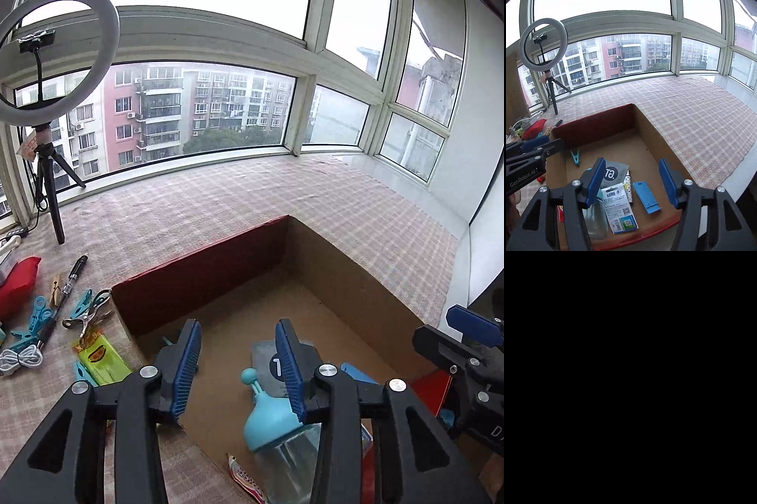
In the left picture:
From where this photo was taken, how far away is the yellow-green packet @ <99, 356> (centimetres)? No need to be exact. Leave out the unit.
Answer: 21
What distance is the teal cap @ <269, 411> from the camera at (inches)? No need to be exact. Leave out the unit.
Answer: 7
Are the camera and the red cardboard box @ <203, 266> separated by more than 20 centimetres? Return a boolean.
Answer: True
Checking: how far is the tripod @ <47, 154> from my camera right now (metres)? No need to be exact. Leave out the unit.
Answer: 0.28
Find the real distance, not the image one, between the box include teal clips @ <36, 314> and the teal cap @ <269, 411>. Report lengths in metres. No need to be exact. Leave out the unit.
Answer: 0.30
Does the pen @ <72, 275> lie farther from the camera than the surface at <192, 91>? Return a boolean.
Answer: False
